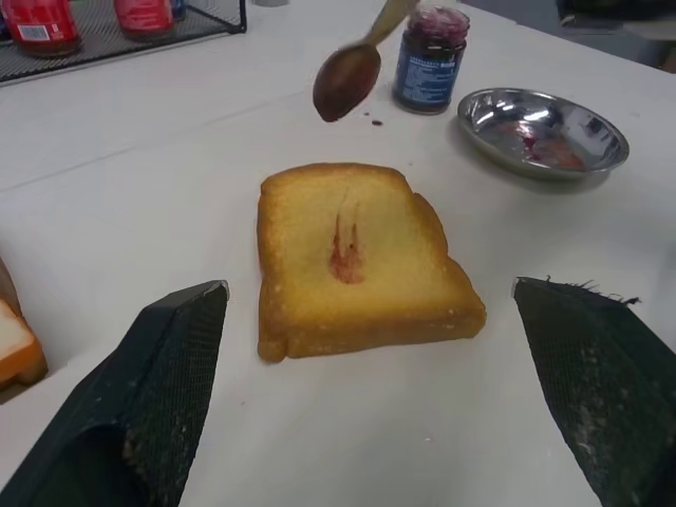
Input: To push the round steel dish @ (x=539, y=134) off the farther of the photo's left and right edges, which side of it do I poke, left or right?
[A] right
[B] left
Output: [A] right
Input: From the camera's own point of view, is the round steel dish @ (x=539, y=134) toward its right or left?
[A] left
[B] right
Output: [B] right
